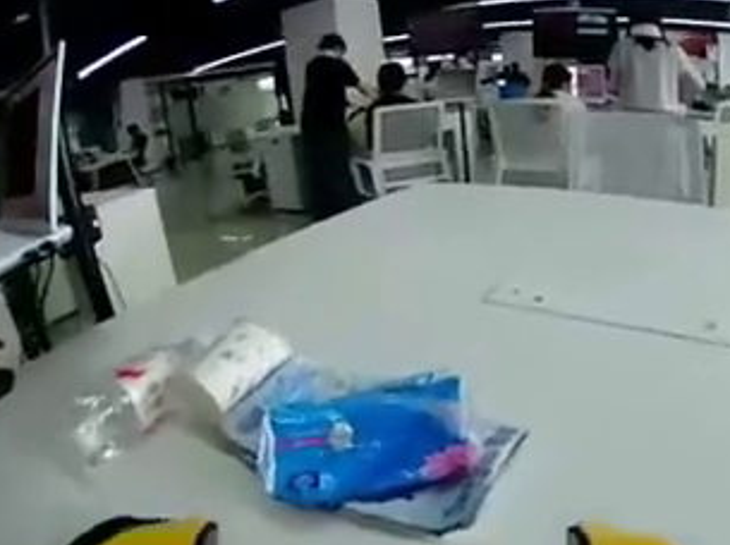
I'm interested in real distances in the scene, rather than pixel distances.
Let me check the distance from the spot at <209, 256> to the spot at <343, 419>.
=> 3.448 metres
Between the spot at <719, 498> and the spot at <228, 527>, what's the distance?
=> 0.321 metres
Which of the two, the spot at <618, 87> or the spot at <719, 498>, is further from the camera?
=> The spot at <618, 87>
How far away from the viewer does the spot at <637, 237> sit?
=> 0.710 metres
In this picture, how far from the camera is the spot at <228, 527>?
=> 0.286 metres
In this image, is the spot at <209, 256> over 5.6 metres away from the camera?
=> No
Where along the depth axis is the spot at <293, 34>, counting from the camera?
=> 5.642 metres
